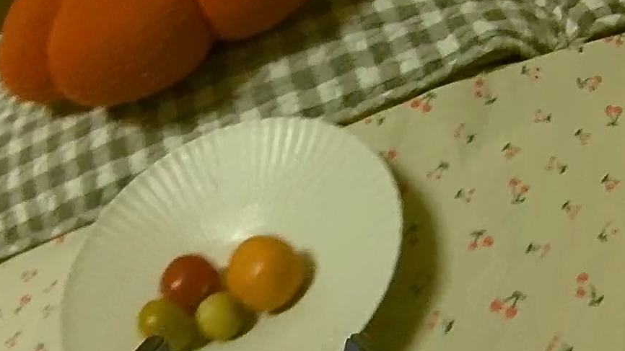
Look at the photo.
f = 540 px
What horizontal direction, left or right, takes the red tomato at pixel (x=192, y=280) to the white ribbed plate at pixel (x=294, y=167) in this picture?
right
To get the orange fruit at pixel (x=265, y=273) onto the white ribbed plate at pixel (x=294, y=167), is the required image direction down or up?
up
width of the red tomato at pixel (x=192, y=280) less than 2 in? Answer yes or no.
yes
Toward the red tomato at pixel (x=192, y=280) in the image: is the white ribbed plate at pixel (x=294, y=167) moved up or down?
down
